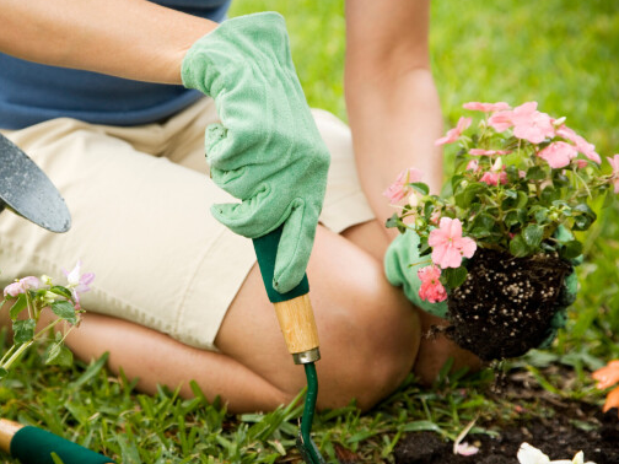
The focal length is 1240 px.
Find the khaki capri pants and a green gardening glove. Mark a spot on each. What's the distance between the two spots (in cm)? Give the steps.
Khaki capri pants: at (113, 211), depth: about 105.4 cm
Green gardening glove: at (260, 138), depth: about 85.0 cm
Difference across the image: about 12.8 cm
Depth difference = 105.4 - 85.0 = 20.4 cm
Distance = sqrt(difference across the image^2 + depth difference^2) = sqrt(12.8^2 + 20.4^2) = 24.1 cm
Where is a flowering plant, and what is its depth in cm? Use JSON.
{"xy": [505, 193], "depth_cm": 88.8}
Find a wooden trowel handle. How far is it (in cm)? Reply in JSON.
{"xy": [73, 460], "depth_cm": 92.5}
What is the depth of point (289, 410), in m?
1.023
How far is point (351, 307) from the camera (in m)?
1.026
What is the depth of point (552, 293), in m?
0.932
